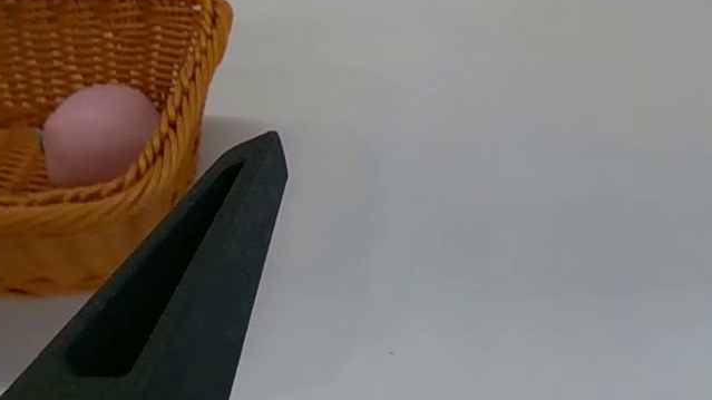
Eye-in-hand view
Estimate how far from the lens the surface at (611, 351) is. Reply in plain English. -> Estimated at 29.9 cm.
Give the depth of the surface at (1, 302) relative to the camera. Reply in plain English. -> Somewhere near 37.0 cm.
how far away is the surface at (600, 177) from the camera in this shot
Reply in plain English. -> Approximately 38.1 cm.
Which is further into the scene, the surface at (452, 215) or the surface at (158, 35)? Reply in plain English. -> The surface at (158, 35) is more distant.
what depth is the surface at (600, 271) at
Reply in plain English. -> It's 33.2 cm away.
Need depth of the surface at (93, 21) from the camera. Reply in plain English. -> Close to 43.4 cm.
Give an estimate of the distance between the surface at (452, 215) and the surface at (158, 35). Reply in plain English. -> The distance is about 19.8 cm.
